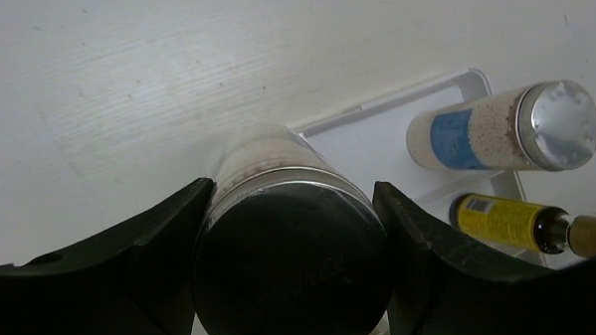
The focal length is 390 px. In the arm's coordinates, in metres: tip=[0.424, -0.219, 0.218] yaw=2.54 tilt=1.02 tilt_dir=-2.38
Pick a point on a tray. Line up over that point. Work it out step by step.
Tray: at (360, 141)
Spot straight below the gripper: (293, 189)
Offset right in the picture ≈ 0.119 m
Offset up in the picture ≈ 0.043 m
Picture right, in the arm's axes = (cos(yaw), sin(yaw)) = (cos(2.54), sin(2.54)) = (-0.824, 0.566)
Picture up, in the arm's axes = (-sin(yaw), cos(yaw)) = (-0.566, -0.824)
Move = offset right * picture right + offset up * picture up = 0.119 * (-0.824, 0.566) + 0.043 * (-0.566, -0.824) = (-0.122, 0.032) m
Target = tip + move = (0.424, -0.219) + (-0.122, 0.032) = (0.302, -0.187) m
Distance to move = sqrt((-0.122)^2 + 0.032^2) = 0.126 m
Lined up before moving (within 0.02 m)? 0.126 >= 0.02, so no
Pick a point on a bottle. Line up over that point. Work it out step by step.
Bottle: at (519, 224)
Spot straight below the gripper: (293, 189)
Offset right in the picture ≈ 0.213 m
Offset up in the picture ≈ -0.030 m
Picture right, in the arm's axes = (cos(yaw), sin(yaw)) = (cos(2.54), sin(2.54)) = (-0.824, 0.566)
Picture up, in the arm's axes = (-sin(yaw), cos(yaw)) = (-0.566, -0.824)
Move = offset right * picture right + offset up * picture up = 0.213 * (-0.824, 0.566) + (-0.030) * (-0.566, -0.824) = (-0.159, 0.145) m
Target = tip + move = (0.424, -0.219) + (-0.159, 0.145) = (0.265, -0.074) m
Distance to move = sqrt((-0.159)^2 + 0.145^2) = 0.215 m
Lined up before moving (within 0.02 m)? 0.215 >= 0.02, so no
